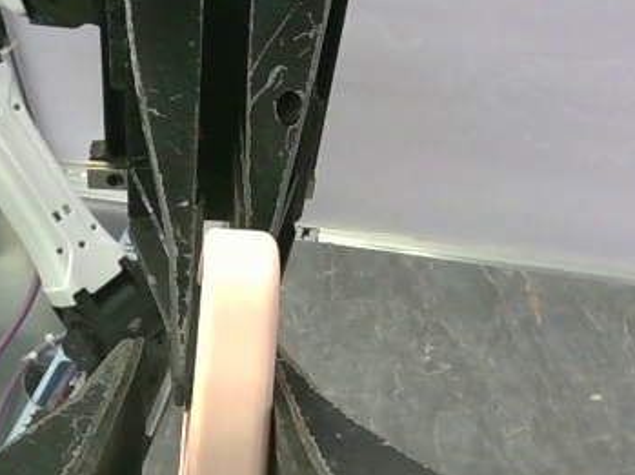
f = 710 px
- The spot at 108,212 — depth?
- 0.82 metres
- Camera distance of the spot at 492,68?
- 0.72 metres
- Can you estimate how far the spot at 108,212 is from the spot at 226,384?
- 0.76 metres
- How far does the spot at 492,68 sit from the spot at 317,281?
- 0.27 metres
